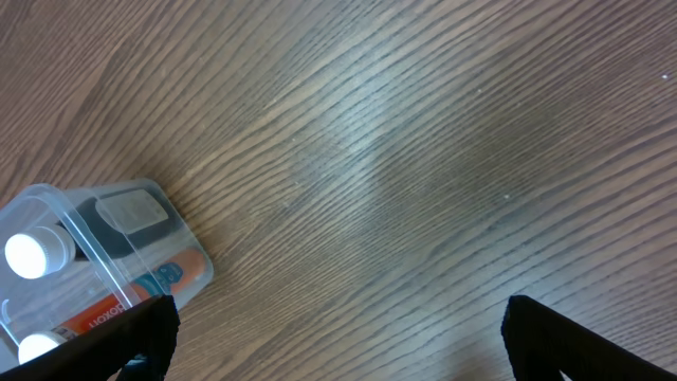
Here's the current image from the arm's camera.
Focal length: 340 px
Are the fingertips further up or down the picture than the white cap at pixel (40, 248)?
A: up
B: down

B

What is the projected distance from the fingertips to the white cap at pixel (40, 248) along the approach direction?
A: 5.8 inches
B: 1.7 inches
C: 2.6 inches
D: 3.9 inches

D

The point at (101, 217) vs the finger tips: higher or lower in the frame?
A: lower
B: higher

B

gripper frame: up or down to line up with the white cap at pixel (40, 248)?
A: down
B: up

A

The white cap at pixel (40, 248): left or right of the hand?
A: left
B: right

A

